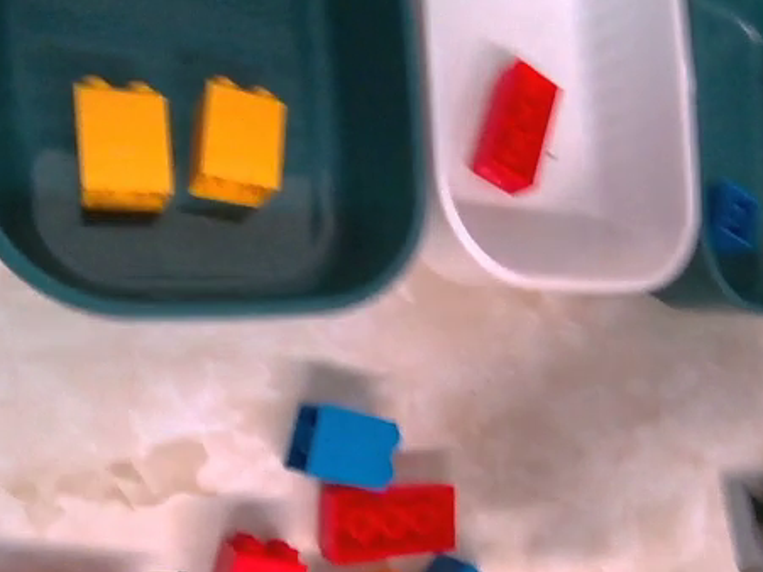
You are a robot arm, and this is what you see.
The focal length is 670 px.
The true width of the yellow brick at (239, 143) is 1.4 inches.
Between the yellow brick at (239, 143) and the white tub, the one more in the foreground is the yellow brick.
